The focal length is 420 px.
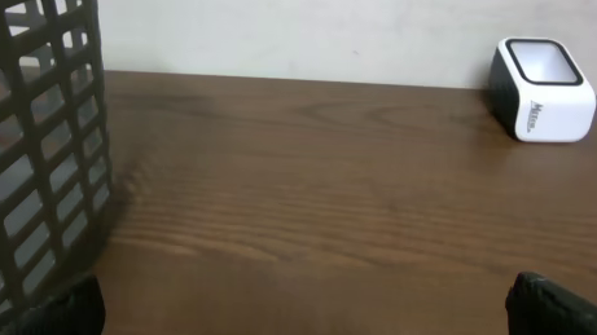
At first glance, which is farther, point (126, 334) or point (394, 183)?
point (394, 183)

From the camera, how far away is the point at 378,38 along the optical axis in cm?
57.7

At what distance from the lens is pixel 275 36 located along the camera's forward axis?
23.11 inches

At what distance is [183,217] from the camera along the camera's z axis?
36.5 centimetres

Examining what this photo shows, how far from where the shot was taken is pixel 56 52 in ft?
0.738

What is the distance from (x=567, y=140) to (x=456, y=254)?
0.831ft

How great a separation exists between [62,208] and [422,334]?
0.245 meters

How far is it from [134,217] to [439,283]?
254 mm

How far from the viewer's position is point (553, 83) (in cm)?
46.1

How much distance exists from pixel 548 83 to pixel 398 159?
0.636ft

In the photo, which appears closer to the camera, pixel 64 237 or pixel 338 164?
pixel 64 237

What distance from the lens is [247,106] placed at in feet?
1.790

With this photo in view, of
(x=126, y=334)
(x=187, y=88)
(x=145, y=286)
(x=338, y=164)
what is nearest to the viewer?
(x=126, y=334)

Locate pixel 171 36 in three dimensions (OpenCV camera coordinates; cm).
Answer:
(-18.3, -18.9, 59.9)

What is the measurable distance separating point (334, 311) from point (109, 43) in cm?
52.3

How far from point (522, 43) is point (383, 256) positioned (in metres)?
0.352

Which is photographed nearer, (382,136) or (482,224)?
(482,224)

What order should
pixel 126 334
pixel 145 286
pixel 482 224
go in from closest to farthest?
1. pixel 126 334
2. pixel 145 286
3. pixel 482 224

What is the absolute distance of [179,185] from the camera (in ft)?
1.324

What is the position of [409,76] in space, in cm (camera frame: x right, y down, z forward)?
(16.2, -13.2, 60.5)

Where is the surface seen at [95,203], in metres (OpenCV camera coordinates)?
(-0.148, 0.026, 0.307)

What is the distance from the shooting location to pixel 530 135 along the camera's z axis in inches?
18.70

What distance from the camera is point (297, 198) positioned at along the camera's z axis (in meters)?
0.390
